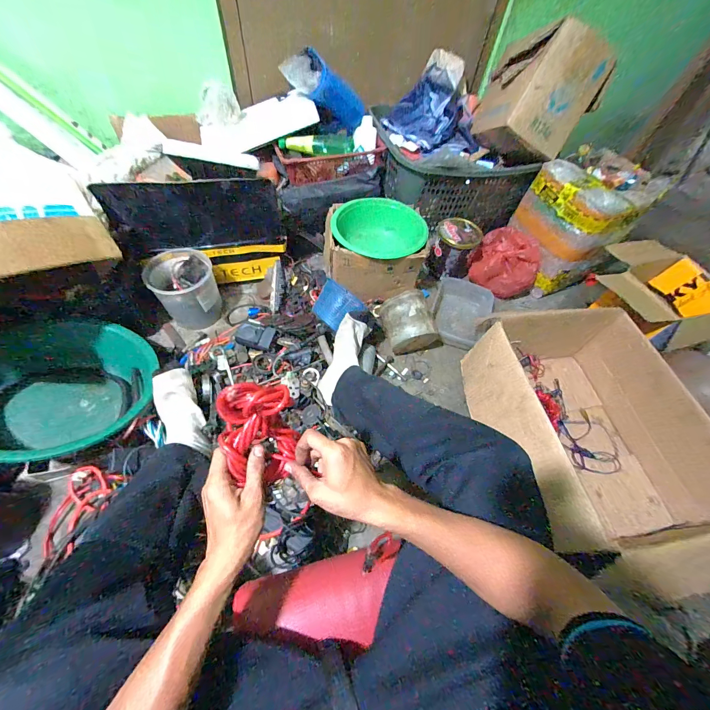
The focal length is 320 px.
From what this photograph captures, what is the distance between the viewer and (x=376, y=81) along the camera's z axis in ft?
3.515

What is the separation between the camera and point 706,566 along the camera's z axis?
0.600 metres

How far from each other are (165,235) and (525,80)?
1.066 metres

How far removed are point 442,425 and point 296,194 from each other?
0.838 meters

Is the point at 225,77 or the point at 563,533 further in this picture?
the point at 225,77

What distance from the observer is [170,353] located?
0.871 meters

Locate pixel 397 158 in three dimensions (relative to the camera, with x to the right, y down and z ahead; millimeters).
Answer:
(129, -605, 978)

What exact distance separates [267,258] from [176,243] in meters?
0.254

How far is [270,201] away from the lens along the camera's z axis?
92.3 centimetres

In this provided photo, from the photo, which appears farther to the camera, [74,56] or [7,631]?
[74,56]

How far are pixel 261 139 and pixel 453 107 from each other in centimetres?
64.1

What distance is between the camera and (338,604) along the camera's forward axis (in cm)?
45.1

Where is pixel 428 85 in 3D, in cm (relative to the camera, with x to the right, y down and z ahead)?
(24.6, -90.3, 106.3)

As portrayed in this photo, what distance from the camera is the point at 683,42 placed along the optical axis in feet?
2.955

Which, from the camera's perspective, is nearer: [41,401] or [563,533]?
[563,533]

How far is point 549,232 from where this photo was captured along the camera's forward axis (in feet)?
3.322

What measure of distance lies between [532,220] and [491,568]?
3.522 feet

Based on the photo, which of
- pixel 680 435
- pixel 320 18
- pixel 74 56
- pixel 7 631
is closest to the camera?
pixel 7 631

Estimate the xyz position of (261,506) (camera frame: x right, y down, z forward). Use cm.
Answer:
(-10.5, 17.0, 35.8)

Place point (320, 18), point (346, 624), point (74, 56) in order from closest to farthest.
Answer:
point (346, 624) < point (74, 56) < point (320, 18)

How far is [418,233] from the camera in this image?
0.928 m

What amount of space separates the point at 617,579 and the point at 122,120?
1686 mm

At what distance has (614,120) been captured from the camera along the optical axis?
1091 millimetres
